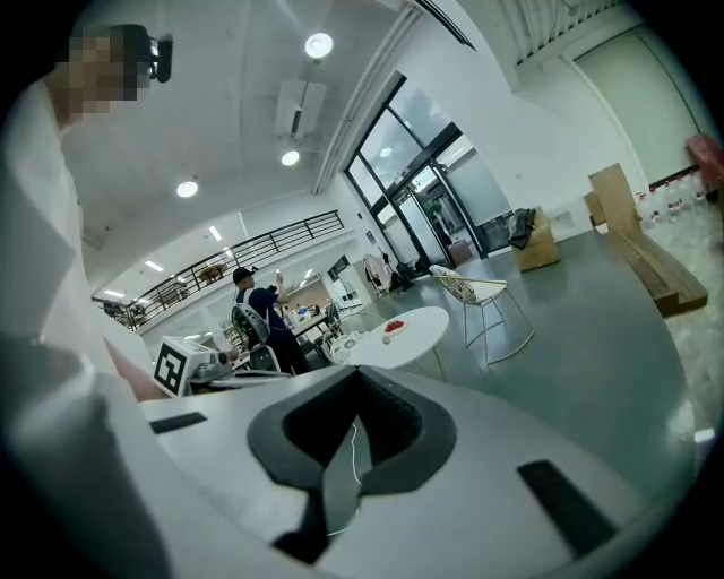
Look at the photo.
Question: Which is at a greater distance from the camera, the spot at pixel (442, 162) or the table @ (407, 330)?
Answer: The spot at pixel (442, 162) is more distant.

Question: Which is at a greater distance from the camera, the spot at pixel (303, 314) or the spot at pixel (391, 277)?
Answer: The spot at pixel (303, 314) is more distant.

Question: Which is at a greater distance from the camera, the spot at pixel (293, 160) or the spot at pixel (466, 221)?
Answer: The spot at pixel (293, 160) is more distant.

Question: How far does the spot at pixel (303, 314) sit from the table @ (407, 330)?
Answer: Estimated: 5.59 m.

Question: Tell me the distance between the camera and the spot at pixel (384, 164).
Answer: 4.15 m.

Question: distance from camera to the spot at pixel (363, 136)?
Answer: 3.98 m or so.

